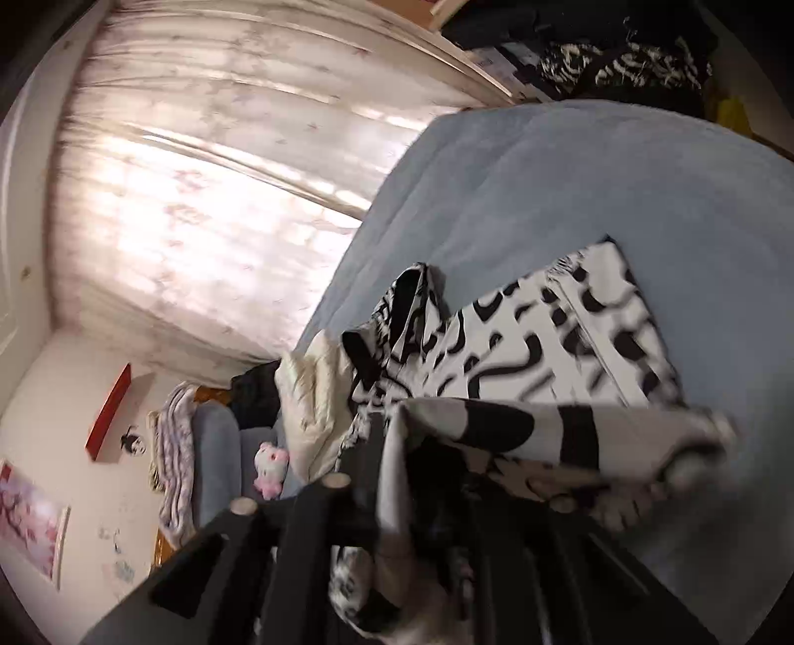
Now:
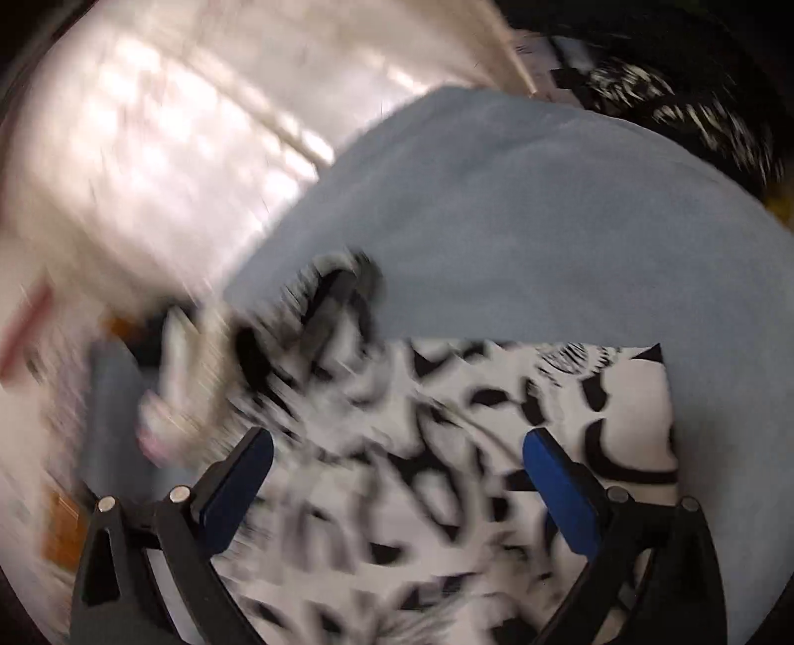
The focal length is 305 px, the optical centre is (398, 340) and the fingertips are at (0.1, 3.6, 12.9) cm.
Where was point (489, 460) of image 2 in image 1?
[537, 337]
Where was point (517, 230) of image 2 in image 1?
[517, 209]
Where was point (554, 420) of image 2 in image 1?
[564, 300]
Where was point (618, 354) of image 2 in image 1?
[586, 250]
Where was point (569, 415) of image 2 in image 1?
[571, 294]
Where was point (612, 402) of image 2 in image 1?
[590, 276]
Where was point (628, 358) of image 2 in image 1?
[593, 249]
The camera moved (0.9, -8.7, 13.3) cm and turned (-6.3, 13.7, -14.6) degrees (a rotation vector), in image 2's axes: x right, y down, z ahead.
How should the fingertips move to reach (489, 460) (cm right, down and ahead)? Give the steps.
Match in image 1: (537, 337)
Lens distortion: small
Corrected for the turn = (537, 337) rotated by (6.3, -13.7, 14.6) degrees = (458, 329)
Shift in y = 329 - 460 = -131 px
Pixels from centre = 329 - 340 = -11 px
Depth = (focal length * move down - pixels from centre * move ahead) / shift = (305 * (-8.7) - (-11) * 13.3) / (-131) = (-2653.5 - (-146.3)) / (-131) = -2507.2 / (-131) = 19.1 cm
Right of the camera ~ 6.2 cm
Down from the camera ~ 8.2 cm
From the fingertips = (right, down, depth) - fingertips = (6.2, 8.2, 19.1) - (0.1, 3.6, 12.9) = (6.1, 4.6, 6.2) cm
Between the fingers? no
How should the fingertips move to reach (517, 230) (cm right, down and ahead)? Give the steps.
Match in image 1: (517, 209)
Lens distortion: too large to triangulate
Depth ~ 27.2 cm
Right of the camera ~ 11.8 cm
Down from the camera ~ -11.0 cm
From the fingertips = (right, down, depth) - fingertips = (11.8, -11.0, 27.2) - (0.1, 3.6, 12.9) = (11.7, -14.6, 14.3) cm
Between the fingers? no
